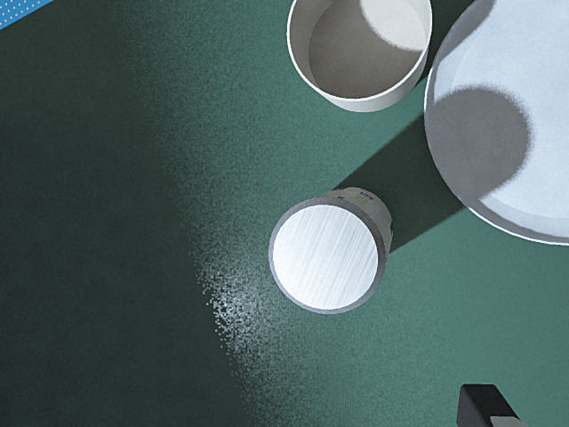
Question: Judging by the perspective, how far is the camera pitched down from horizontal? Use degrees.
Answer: around 74°

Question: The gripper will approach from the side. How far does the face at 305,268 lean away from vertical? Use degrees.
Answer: around 90°

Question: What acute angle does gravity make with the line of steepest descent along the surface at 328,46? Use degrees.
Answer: around 90°

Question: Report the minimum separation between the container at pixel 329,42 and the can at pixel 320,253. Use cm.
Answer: around 5.8 centimetres

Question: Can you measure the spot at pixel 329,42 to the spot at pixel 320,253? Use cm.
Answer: around 18.2 centimetres

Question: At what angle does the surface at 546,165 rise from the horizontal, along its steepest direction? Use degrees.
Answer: around 0°

